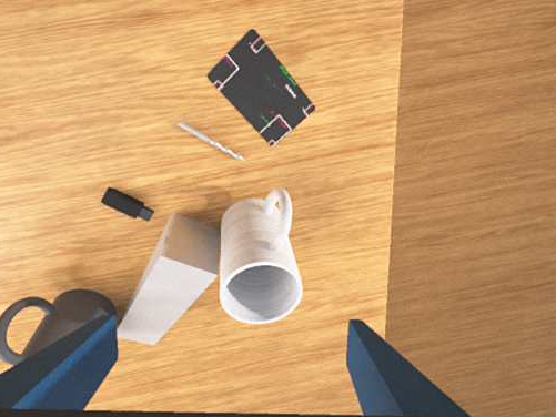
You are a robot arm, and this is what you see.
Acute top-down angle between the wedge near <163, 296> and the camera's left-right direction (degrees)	60 deg
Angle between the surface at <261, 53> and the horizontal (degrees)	0 deg
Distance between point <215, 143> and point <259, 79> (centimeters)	6.8 cm
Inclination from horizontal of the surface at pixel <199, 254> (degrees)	90 deg
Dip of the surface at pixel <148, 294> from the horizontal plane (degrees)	20 deg
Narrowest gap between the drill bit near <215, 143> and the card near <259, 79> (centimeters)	2.7 cm
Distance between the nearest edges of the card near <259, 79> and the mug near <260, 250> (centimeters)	4.2 cm
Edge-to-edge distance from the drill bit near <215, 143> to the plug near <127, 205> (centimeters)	8.6 cm
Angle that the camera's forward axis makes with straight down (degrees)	30 deg
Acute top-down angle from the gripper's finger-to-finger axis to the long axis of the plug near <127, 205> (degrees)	34 deg
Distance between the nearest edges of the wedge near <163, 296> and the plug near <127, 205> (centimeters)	1.6 cm
